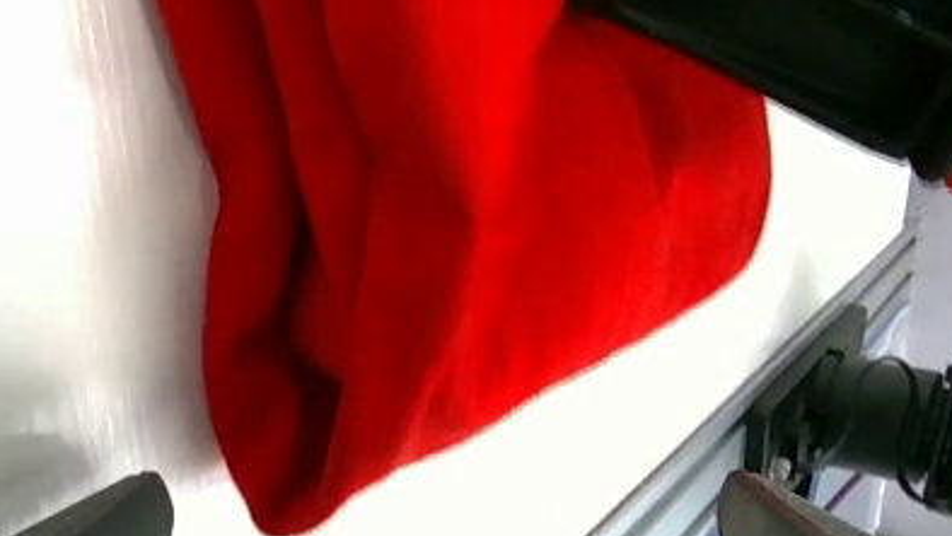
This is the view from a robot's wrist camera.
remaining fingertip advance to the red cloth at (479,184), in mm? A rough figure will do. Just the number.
35
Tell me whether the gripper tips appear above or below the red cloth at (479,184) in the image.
below
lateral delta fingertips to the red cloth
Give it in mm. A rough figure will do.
9 to the right
